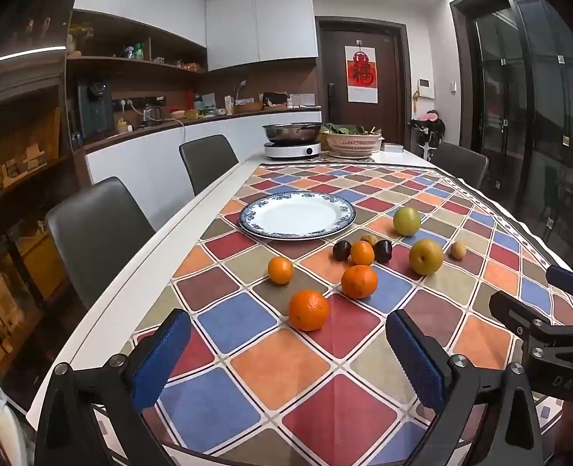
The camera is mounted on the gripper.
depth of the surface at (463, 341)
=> In this image, the depth of the surface at (463, 341) is roughly 17.4 centimetres.
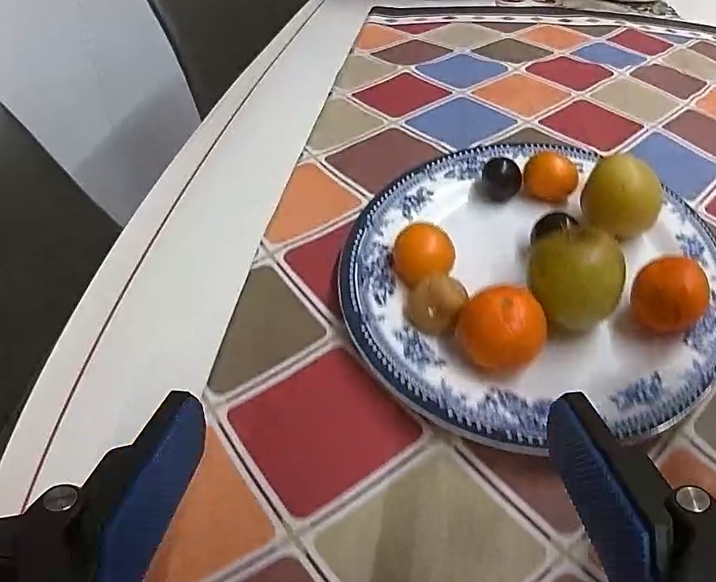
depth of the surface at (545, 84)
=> In this image, the depth of the surface at (545, 84) is roughly 40.8 centimetres.
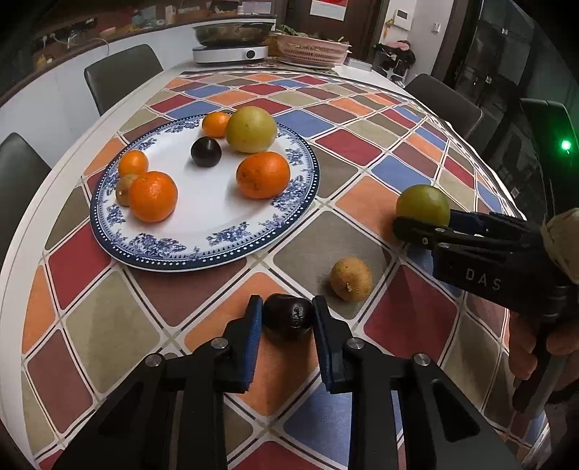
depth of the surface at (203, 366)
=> In this image, the depth of the surface at (203, 366) is roughly 6.4 centimetres.
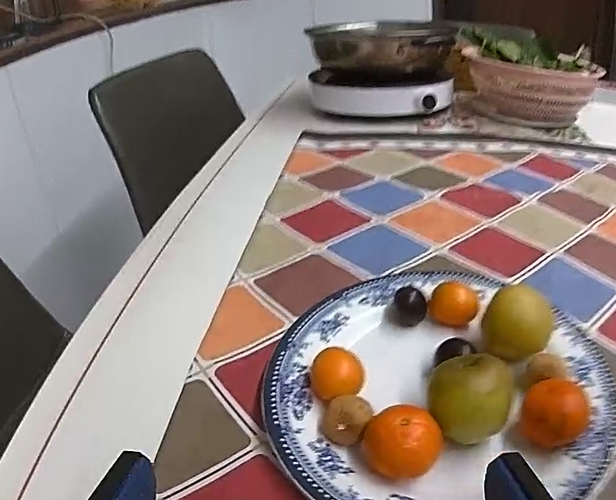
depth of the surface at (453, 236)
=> In this image, the depth of the surface at (453, 236) is roughly 43.3 centimetres.
